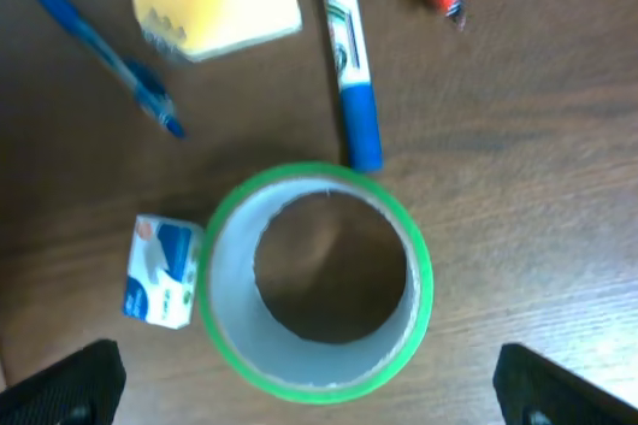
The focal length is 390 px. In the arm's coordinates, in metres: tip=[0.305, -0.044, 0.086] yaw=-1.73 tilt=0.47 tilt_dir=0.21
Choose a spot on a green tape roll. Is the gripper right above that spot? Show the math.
Green tape roll: at (309, 372)
Spot straight below the gripper: (347, 289)
Offset right in the picture ≈ -0.012 m
Offset up in the picture ≈ -0.027 m
Picture right, in the arm's axes = (cos(yaw), sin(yaw)) = (cos(-1.73), sin(-1.73)) = (-0.159, -0.987)
Picture up, in the arm's axes = (-sin(yaw), cos(yaw)) = (0.987, -0.159)
Move = offset right × picture right + offset up × picture up = -0.012 × (-0.159, -0.987) + (-0.027) × (0.987, -0.159) = (-0.025, 0.016) m
Goal = tip + move = (0.305, -0.044) + (-0.025, 0.016) = (0.280, -0.028) m
Length of the move = √((-0.025)² + 0.016²) = 0.030 m
Lined up (within 0.02 m)? 0.030 ≥ 0.02, so no
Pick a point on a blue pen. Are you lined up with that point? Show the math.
Blue pen: at (350, 53)
Spot straight below the gripper: (347, 289)
Offset right in the picture ≈ 0.002 m
Offset up in the picture ≈ 0.110 m
Picture right, in the arm's axes = (cos(yaw), sin(yaw)) = (cos(-1.73), sin(-1.73)) = (-0.159, -0.987)
Picture up, in the arm's axes = (-sin(yaw), cos(yaw)) = (0.987, -0.159)
Move = offset right × picture right + offset up × picture up = 0.002 × (-0.159, -0.987) + 0.110 × (0.987, -0.159) = (0.108, -0.019) m
Goal = tip + move = (0.305, -0.044) + (0.108, -0.019) = (0.413, -0.063) m
Length of the move = √(0.108² + (-0.019)²) = 0.110 m
Lined up (within 0.02 m)? 0.110 ≥ 0.02, so no
